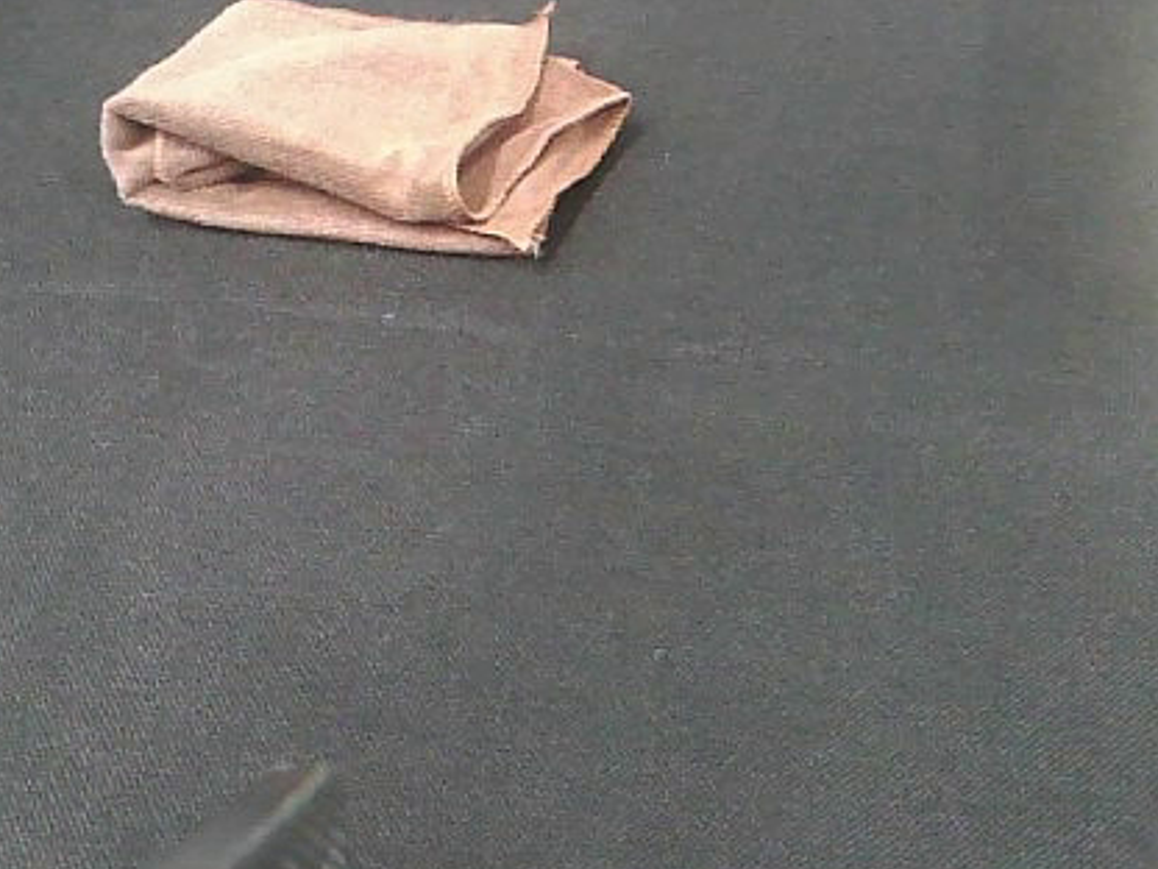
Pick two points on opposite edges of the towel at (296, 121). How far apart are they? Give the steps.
Physical size ≈ 19.0 cm
Endpoints: (101, 114), (613, 134)
Size in the image = √((613 − 101)² + (134 − 114)²) = 512 px
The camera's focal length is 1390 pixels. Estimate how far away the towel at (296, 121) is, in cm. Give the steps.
Distance = focal length × physical size ÷ size in the image = 1390 × 19.0 ÷ 512 = 51.6 cm
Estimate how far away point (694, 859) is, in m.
0.375
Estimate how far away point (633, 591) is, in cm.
43.1
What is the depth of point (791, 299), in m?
0.511
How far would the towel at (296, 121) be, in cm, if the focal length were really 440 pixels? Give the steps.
Distance = focal length × physical size ÷ size in the image = 440 × 19.0 ÷ 512 = 16.3 cm
